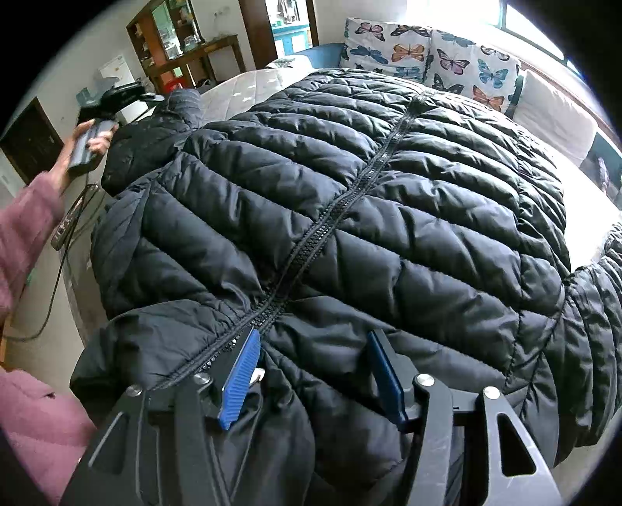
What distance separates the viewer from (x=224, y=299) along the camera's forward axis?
0.140m

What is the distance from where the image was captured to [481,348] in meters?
0.102

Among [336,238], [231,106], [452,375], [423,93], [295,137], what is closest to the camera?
[452,375]

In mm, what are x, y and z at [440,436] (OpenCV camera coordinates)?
(34, 45, 46)

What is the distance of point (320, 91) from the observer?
0.272 meters

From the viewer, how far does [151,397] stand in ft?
0.201

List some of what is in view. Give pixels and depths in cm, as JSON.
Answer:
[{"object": "bed", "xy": [237, 87], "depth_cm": 42.5}, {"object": "black jacket", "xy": [350, 217], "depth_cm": 15.0}]

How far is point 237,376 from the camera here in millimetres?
79

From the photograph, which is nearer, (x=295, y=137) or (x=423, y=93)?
(x=295, y=137)

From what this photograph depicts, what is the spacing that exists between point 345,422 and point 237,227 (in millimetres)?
137

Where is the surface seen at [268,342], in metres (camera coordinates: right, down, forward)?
(-0.026, 0.041, 0.132)

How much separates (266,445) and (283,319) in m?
0.073

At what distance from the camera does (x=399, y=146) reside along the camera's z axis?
0.633ft

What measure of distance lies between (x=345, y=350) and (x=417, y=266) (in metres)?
0.062

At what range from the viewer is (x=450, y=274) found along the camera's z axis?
0.403 feet

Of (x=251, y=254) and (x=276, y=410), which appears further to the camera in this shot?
(x=251, y=254)

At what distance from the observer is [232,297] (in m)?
0.140

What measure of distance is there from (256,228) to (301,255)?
0.036m
